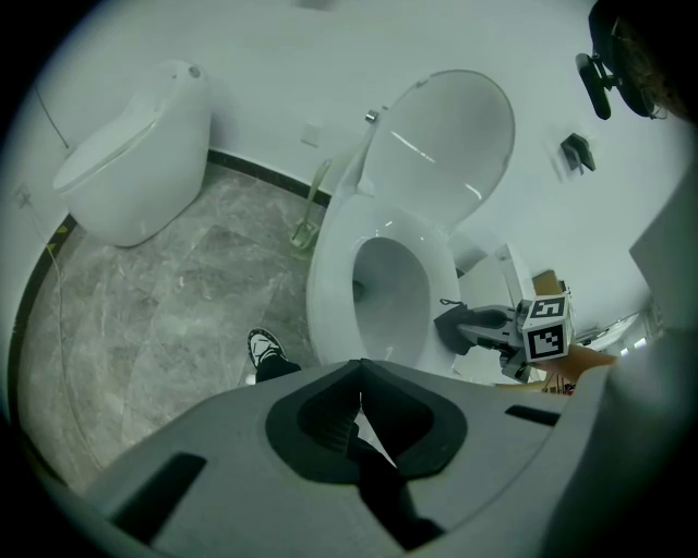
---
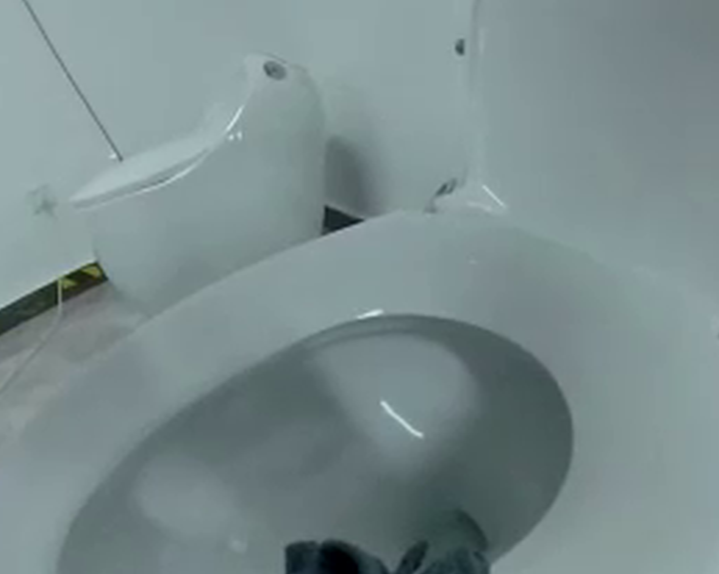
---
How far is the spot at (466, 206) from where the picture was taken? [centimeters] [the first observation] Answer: about 40.0 cm
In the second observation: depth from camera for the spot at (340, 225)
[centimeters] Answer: about 151.9 cm
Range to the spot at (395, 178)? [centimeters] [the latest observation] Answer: about 116.8 cm
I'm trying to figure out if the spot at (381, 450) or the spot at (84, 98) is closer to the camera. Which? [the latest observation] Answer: the spot at (381, 450)
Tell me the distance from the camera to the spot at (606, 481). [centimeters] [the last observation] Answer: about 16.3 cm
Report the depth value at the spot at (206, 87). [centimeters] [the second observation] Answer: about 154.1 cm
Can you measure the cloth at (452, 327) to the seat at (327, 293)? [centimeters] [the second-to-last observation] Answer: about 24.7 cm
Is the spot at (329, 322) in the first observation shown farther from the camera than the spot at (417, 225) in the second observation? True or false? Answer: false
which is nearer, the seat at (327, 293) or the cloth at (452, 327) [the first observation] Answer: the seat
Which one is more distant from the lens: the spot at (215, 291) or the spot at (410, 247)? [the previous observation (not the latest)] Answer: the spot at (215, 291)
